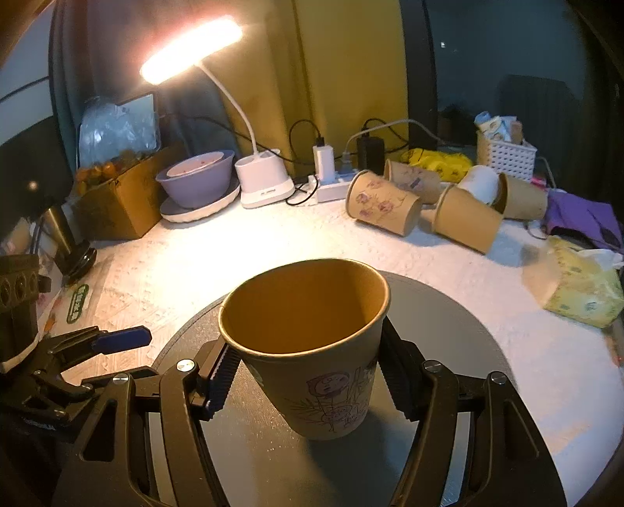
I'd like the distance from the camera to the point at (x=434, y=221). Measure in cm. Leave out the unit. 25.9
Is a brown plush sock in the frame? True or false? False
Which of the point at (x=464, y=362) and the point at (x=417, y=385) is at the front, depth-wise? point at (x=417, y=385)
